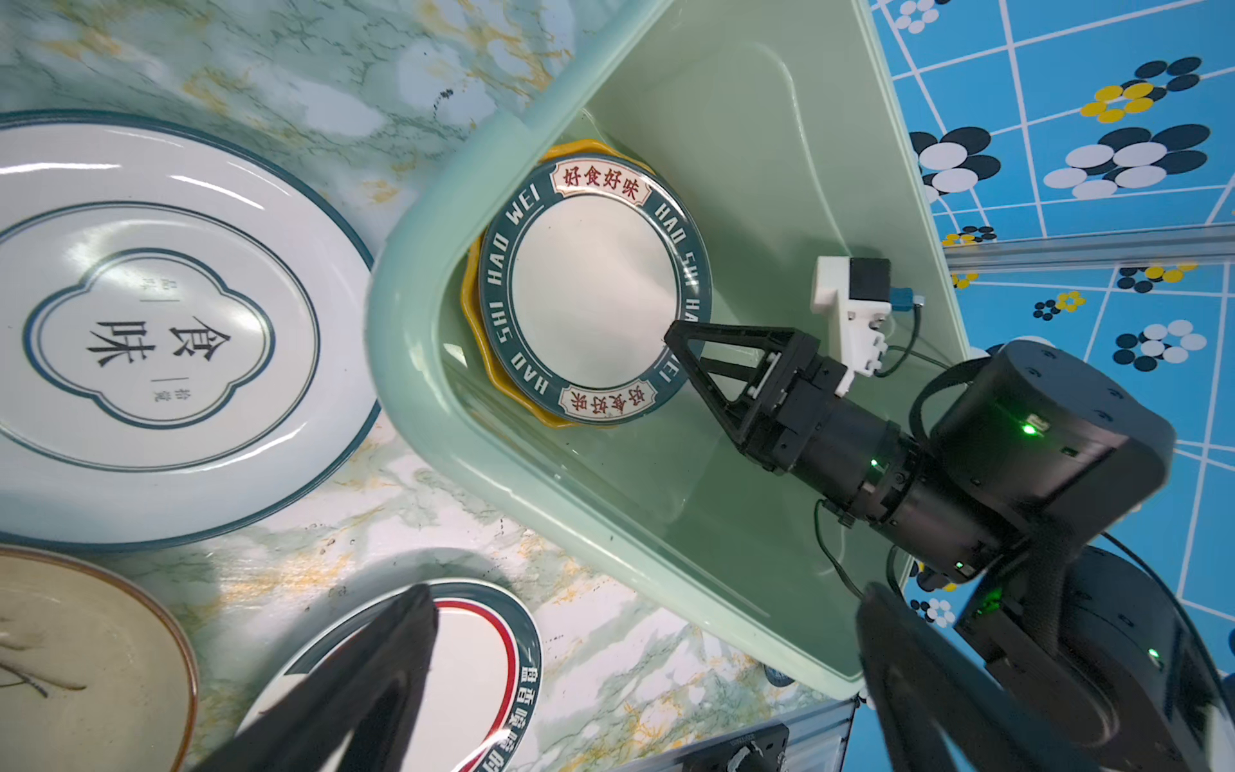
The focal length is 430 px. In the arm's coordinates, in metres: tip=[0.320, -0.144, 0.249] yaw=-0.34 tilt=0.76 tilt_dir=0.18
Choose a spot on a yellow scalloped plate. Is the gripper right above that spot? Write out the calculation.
Yellow scalloped plate: pixel (498, 374)
Where the gripper would land: (546, 531)
Gap right in the picture ≈ 0.057 m, after correcting for the viewing angle (in raw pixels, the point is left of the landing spot)
Gap up in the picture ≈ 0.020 m
Picture right, in the arm's axes = (cos(yaw), sin(yaw)) = (cos(-0.34), sin(-0.34)) = (0.943, -0.333)
Picture up, in the arm's axes = (-sin(yaw), cos(yaw)) = (0.333, 0.943)
Move = gap right × picture right + gap up × picture up = 0.057 × (0.943, -0.333) + 0.020 × (0.333, 0.943) = (0.060, 0.000) m
New position = tip + move = (0.320, -0.144) + (0.060, 0.000) = (0.380, -0.144) m
Length of the move = √(0.060² + 0.000²) = 0.060 m
Lined up (within 0.02 m)? 0.060 ≥ 0.02, so no
